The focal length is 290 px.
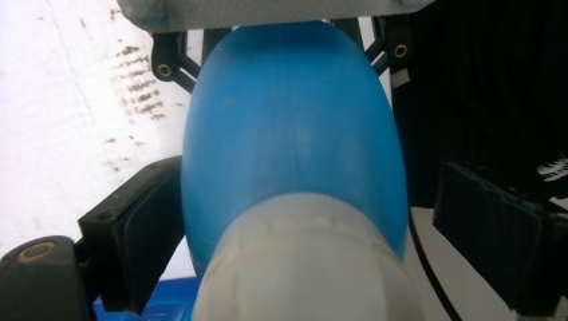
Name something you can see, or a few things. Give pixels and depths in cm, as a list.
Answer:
- white cap (308, 266): 5.3 cm

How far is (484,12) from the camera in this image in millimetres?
321

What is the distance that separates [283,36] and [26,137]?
0.356 metres

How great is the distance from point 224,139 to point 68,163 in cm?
32.7

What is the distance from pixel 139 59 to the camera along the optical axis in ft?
0.910

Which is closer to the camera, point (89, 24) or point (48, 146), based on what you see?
point (89, 24)

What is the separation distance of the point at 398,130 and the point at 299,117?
405mm

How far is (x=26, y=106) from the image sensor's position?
0.295m

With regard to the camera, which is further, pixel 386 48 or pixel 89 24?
pixel 89 24

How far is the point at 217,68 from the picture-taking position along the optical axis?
80 mm

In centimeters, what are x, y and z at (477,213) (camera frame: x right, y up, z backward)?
(5.3, -1.5, -8.0)

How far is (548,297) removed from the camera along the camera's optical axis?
2.60 inches

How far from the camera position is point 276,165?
0.221 feet

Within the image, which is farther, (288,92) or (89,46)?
(89,46)

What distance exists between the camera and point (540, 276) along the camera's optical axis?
0.214ft

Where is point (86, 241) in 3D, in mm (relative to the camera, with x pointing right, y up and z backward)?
(-44, -18, -63)

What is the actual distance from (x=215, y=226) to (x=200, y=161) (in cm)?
1.7

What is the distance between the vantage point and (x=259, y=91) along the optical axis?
0.072 meters
